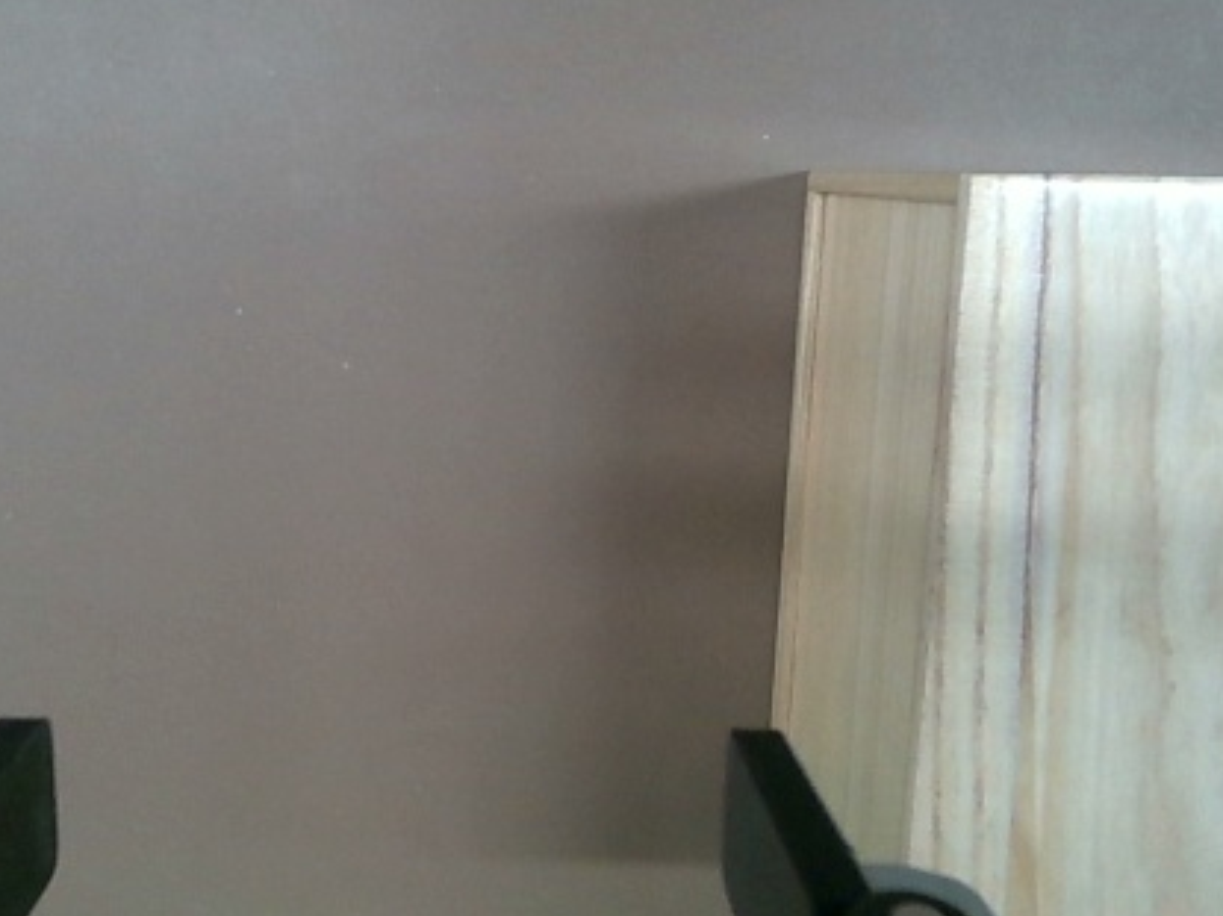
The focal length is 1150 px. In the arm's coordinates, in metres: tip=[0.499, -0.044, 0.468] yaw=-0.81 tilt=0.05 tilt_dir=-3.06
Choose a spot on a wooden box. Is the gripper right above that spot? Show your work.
Wooden box: pixel (1085, 652)
Going straight down, the gripper lands at: (470, 368)
Offset right in the image ≈ 0.238 m
Offset up in the image ≈ -0.086 m
Image right, in the arm's axes = (cos(yaw), sin(yaw)) = (cos(-0.81), sin(-0.81)) = (0.689, -0.724)
Image up, in the arm's axes = (-sin(yaw), cos(yaw)) = (0.724, 0.689)
Move = offset right × image right + offset up × image up = 0.238 × (0.689, -0.724) + (-0.086) × (0.724, 0.689) = (0.102, -0.232) m
Goal = tip + move = (0.499, -0.044) + (0.102, -0.232) = (0.601, -0.276) m
Length of the move = √(0.102² + (-0.232)²) = 0.253 m
Lined up (within 0.02 m)? 0.253 ≥ 0.02, so no
